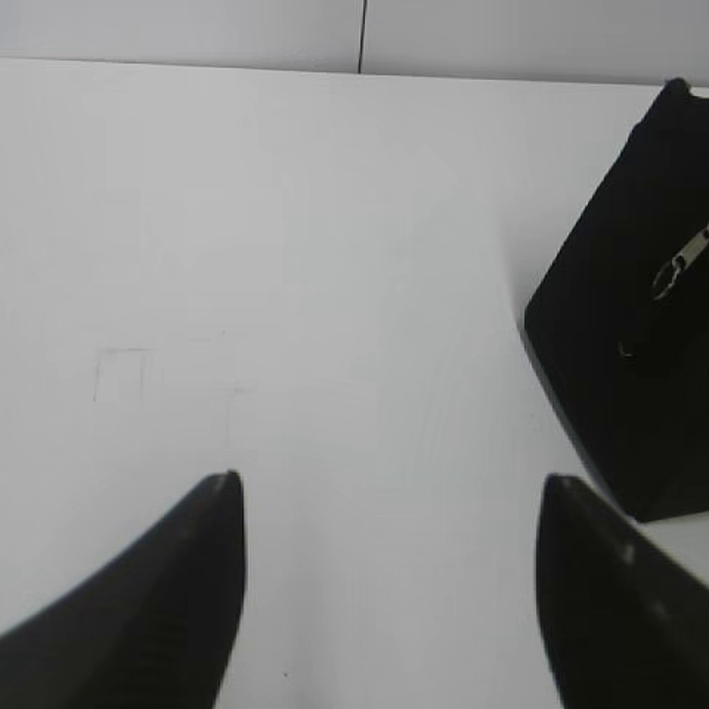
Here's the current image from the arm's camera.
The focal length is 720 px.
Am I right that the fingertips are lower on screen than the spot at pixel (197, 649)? no
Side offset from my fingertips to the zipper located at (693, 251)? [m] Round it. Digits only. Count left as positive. -0.14
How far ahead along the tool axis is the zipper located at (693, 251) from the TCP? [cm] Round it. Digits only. 23
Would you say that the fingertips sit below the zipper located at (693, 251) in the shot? yes
